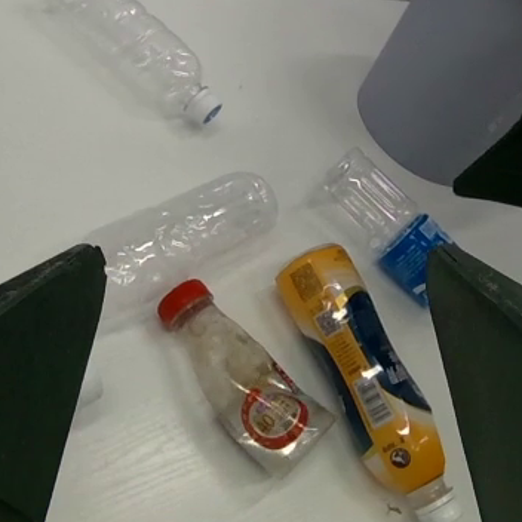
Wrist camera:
At which pixel can you see a red-capped bottle, and how far away, in inches?
(239, 375), 15.9 in
